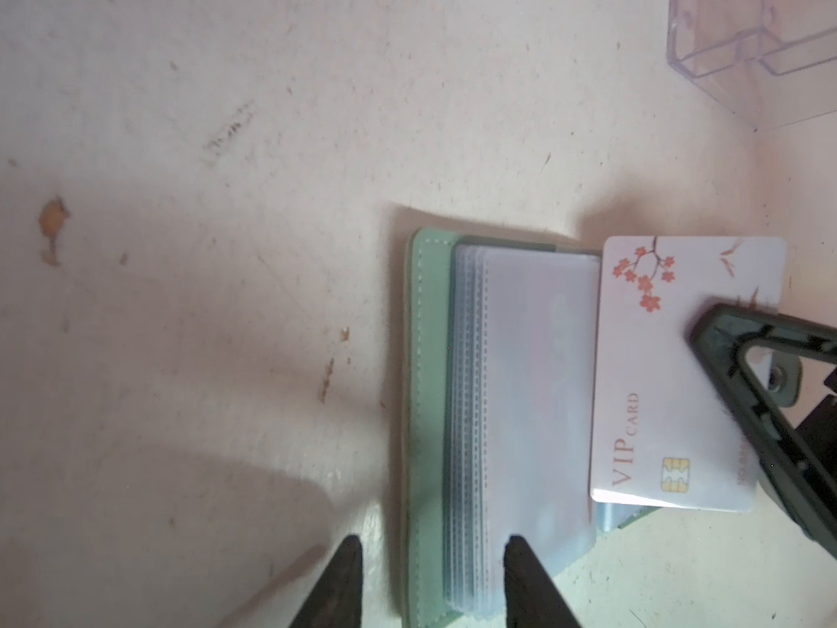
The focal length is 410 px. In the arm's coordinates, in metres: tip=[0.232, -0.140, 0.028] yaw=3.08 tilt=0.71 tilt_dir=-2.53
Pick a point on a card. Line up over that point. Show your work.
Card: pixel (674, 454)
Where the gripper would land: (395, 535)
Offset right in the picture ≈ 0.093 m
Offset up in the picture ≈ 0.010 m
Picture right, in the arm's axes = (cos(yaw), sin(yaw)) = (cos(3.08), sin(3.08)) = (-0.998, 0.062)
Picture up, in the arm's axes = (-sin(yaw), cos(yaw)) = (-0.062, -0.998)
Move = offset right · picture right + offset up · picture up = 0.093 · (-0.998, 0.062) + 0.010 · (-0.062, -0.998) = (-0.093, -0.004) m
Goal = tip + move = (0.232, -0.140) + (-0.093, -0.004) = (0.139, -0.144) m
Length of the move = √((-0.093)² + (-0.004)²) = 0.093 m
Lined up before the move (within 0.02 m)? 0.093 ≥ 0.02, so no
